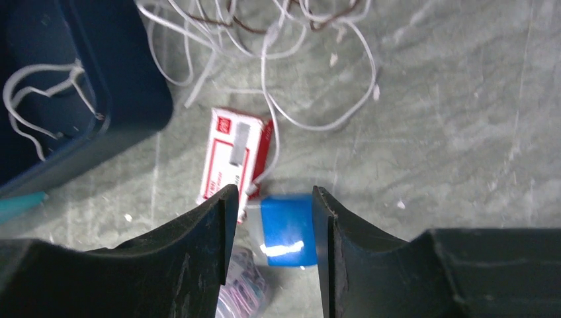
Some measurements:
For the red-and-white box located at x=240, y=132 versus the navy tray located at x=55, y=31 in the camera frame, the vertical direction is down.
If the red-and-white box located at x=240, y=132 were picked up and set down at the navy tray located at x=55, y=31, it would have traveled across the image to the left.
